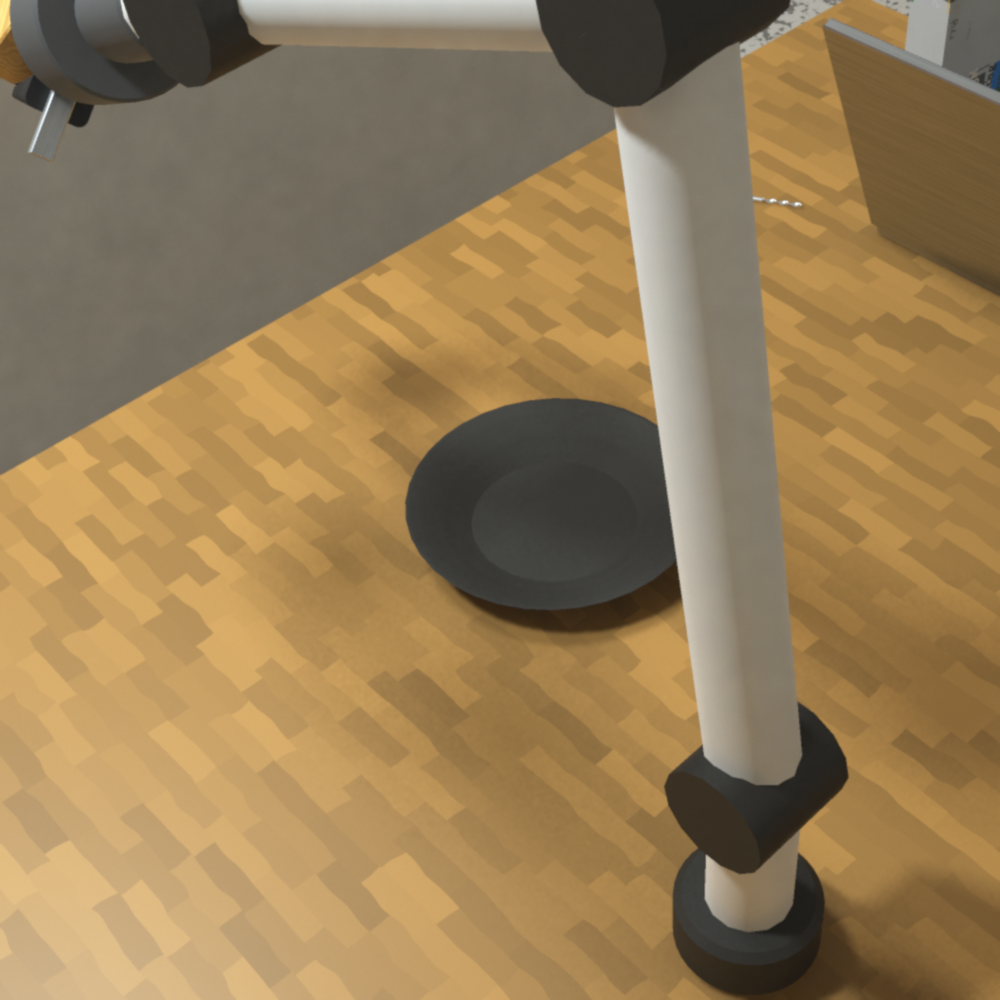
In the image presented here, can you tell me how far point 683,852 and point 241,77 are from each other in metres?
0.820

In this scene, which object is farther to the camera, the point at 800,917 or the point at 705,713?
the point at 800,917

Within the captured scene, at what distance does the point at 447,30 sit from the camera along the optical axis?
1.783 feet

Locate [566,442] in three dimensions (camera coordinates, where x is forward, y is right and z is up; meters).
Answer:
(1.054, 0.041, 0.035)

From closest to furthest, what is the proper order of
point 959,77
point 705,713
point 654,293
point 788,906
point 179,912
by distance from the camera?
point 654,293, point 705,713, point 788,906, point 179,912, point 959,77

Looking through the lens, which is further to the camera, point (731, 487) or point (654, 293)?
point (731, 487)

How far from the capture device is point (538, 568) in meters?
0.989

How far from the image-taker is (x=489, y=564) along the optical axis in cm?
99.2

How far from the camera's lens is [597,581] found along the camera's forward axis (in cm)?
97.2

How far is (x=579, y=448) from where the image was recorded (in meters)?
1.051

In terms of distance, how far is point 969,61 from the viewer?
1195 mm

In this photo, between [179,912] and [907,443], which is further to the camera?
[907,443]

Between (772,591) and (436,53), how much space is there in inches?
39.73

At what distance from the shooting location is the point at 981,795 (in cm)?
86.6

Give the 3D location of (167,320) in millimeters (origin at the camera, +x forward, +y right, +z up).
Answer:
(1493, -288, 156)

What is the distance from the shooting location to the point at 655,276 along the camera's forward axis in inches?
22.04

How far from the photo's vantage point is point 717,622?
0.650m

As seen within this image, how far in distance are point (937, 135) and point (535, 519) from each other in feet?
1.098

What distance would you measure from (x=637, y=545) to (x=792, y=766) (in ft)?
0.987

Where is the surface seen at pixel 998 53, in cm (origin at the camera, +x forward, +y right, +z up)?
(121.2, 35.1, 31.5)

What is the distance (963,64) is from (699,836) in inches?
26.77

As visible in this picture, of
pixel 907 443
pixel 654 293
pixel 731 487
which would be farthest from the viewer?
pixel 907 443

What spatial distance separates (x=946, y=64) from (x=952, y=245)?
140mm
